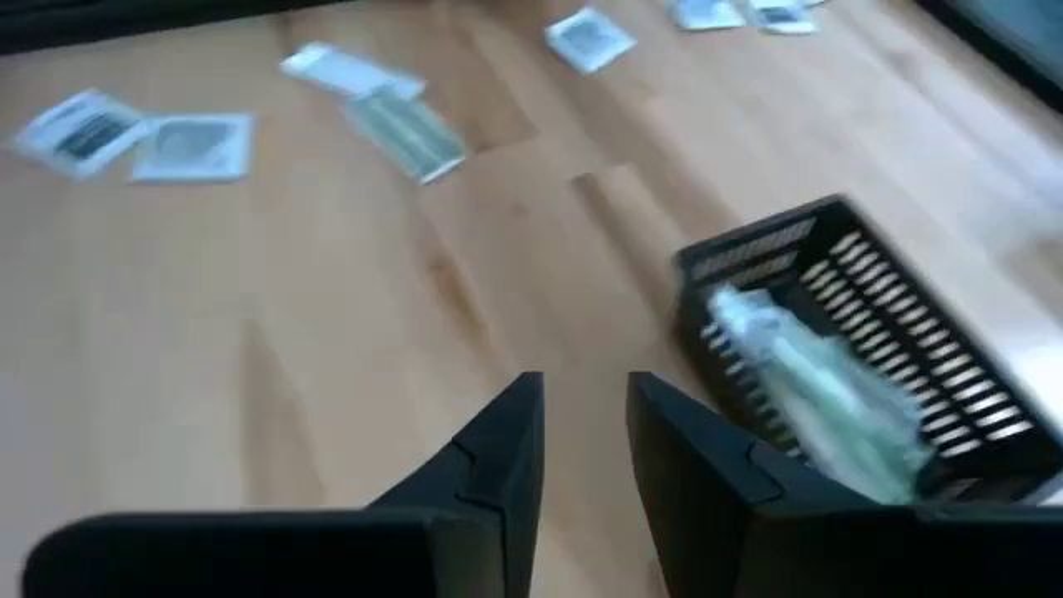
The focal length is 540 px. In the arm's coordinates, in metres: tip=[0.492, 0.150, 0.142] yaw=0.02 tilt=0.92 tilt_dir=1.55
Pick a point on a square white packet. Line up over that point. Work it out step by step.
Square white packet: pixel (196, 143)
Going straight down, the gripper lands at: (547, 520)
Offset right in the image ≈ -0.206 m
Offset up in the image ≈ 0.200 m
Image right, in the arm's axes = (cos(yaw), sin(yaw)) = (cos(0.02), sin(0.02)) = (1.000, 0.020)
Image up, in the arm's axes = (-sin(yaw), cos(yaw)) = (-0.020, 1.000)
Move = offset right × image right + offset up × image up = -0.206 × (1.000, 0.020) + 0.200 × (-0.020, 1.000) = (-0.210, 0.196) m
Target = tip + move = (0.492, 0.150) + (-0.210, 0.196) = (0.282, 0.346) m
Length of the move = √((-0.210)² + 0.196²) = 0.287 m
Lined up before moving (within 0.02 m)? 0.287 ≥ 0.02, so no
